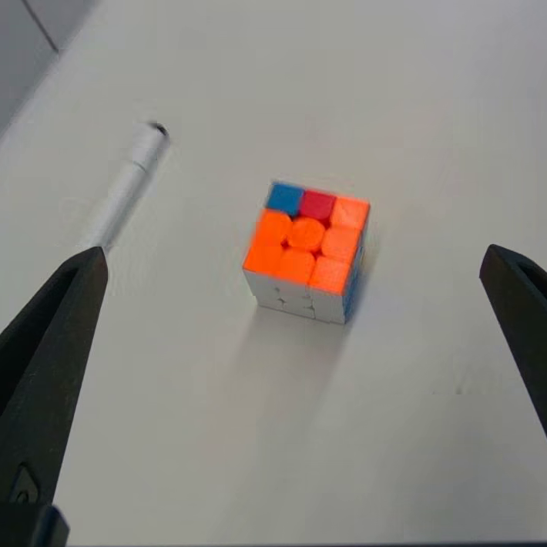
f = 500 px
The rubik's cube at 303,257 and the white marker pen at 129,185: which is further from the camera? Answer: The white marker pen
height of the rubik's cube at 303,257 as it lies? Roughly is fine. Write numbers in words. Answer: Two inches
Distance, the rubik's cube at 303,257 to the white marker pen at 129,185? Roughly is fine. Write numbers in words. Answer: Six inches
